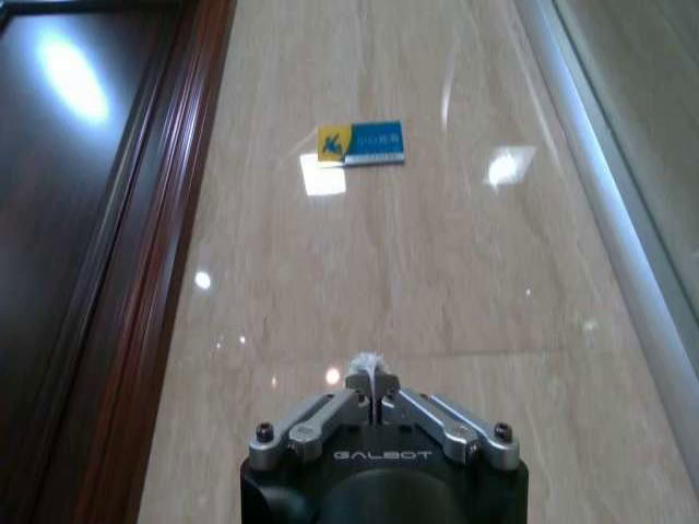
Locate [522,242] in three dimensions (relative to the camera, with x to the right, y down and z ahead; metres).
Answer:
(0.201, -0.022, 0.417)

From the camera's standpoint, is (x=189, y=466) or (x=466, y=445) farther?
(x=189, y=466)

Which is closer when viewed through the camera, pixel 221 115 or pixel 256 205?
pixel 256 205

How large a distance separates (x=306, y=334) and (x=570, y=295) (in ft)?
0.953

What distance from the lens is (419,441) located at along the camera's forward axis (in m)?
0.139

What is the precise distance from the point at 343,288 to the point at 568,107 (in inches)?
14.44

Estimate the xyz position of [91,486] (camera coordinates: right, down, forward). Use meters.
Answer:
(-0.228, 0.143, 0.308)

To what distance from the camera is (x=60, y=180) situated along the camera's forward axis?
626 millimetres

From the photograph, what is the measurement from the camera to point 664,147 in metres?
0.413

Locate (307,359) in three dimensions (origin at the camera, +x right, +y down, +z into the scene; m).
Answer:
(-0.047, 0.072, 0.369)

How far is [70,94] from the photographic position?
725 mm

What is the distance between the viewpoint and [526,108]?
0.510 meters

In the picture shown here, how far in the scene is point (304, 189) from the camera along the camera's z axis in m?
0.466

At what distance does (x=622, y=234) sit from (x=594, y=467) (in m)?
0.199

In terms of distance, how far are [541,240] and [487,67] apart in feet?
0.823

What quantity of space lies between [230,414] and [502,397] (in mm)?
267

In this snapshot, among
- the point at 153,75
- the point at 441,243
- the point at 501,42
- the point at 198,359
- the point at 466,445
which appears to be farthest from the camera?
the point at 153,75

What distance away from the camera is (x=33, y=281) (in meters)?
0.540

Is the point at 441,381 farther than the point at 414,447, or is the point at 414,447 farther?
the point at 441,381

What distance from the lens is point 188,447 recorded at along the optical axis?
0.338 m

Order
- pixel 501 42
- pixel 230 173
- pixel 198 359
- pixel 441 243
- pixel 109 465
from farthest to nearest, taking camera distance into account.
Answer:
pixel 501 42, pixel 230 173, pixel 441 243, pixel 198 359, pixel 109 465

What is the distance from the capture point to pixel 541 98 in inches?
20.37

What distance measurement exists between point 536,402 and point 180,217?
42.1 cm
